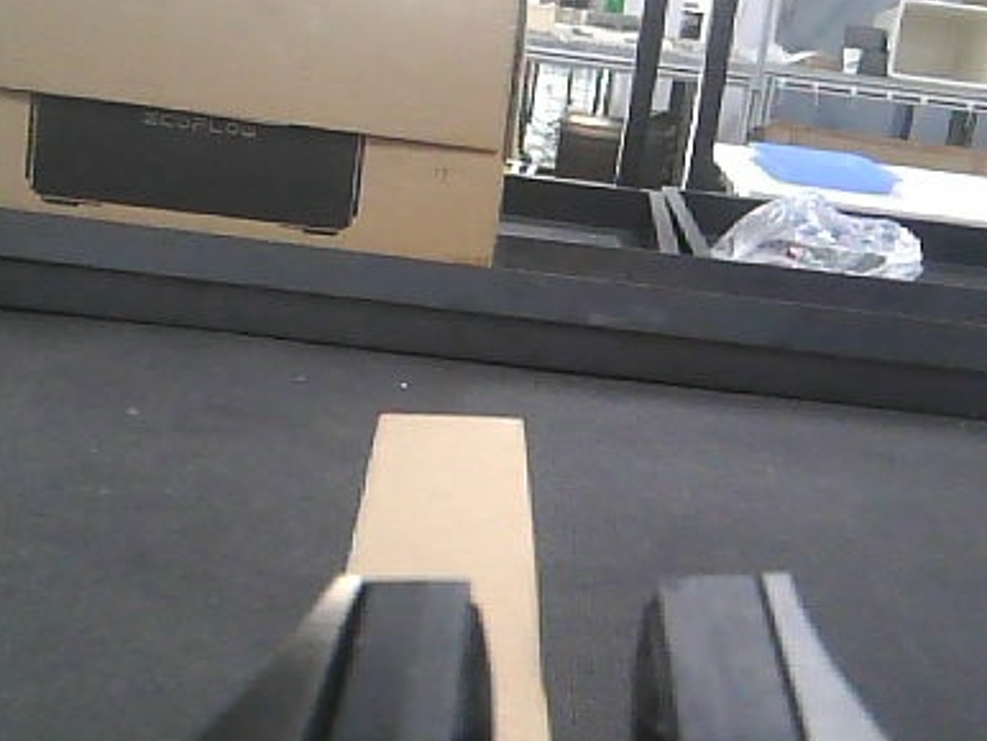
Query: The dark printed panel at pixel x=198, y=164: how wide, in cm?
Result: 7.4 centimeters or so.
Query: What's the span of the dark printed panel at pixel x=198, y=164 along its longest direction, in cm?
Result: Roughly 24.9 centimeters.
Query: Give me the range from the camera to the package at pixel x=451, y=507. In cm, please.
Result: That's 38.0 centimeters.
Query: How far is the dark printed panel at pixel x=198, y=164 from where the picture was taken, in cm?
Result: Estimated at 97.8 centimeters.
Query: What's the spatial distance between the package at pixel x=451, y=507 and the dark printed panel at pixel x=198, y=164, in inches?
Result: Looks like 26.3 inches.
